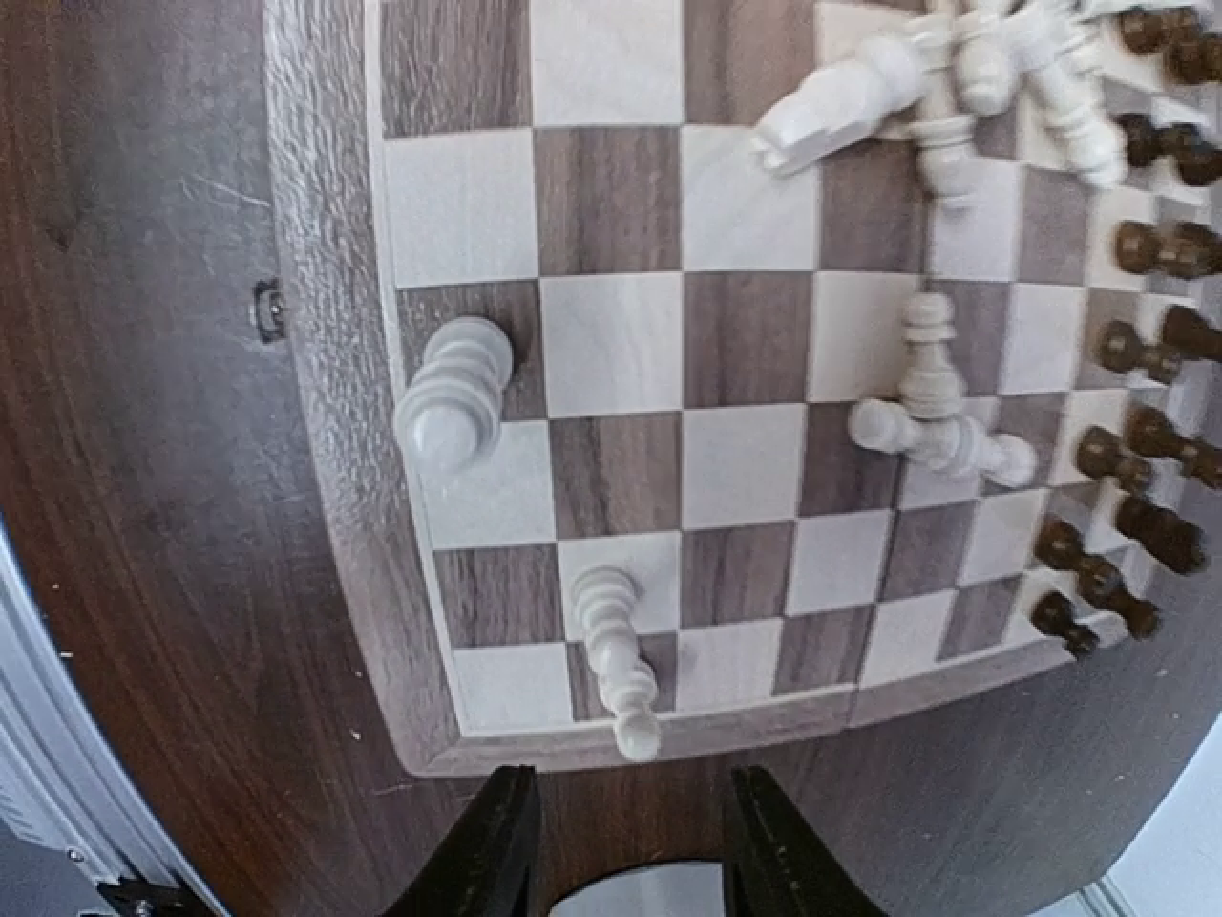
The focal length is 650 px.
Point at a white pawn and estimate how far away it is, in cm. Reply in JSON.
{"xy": [447, 415], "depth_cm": 8.7}
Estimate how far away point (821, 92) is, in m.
0.106
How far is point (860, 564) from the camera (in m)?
0.166
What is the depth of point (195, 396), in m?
0.148
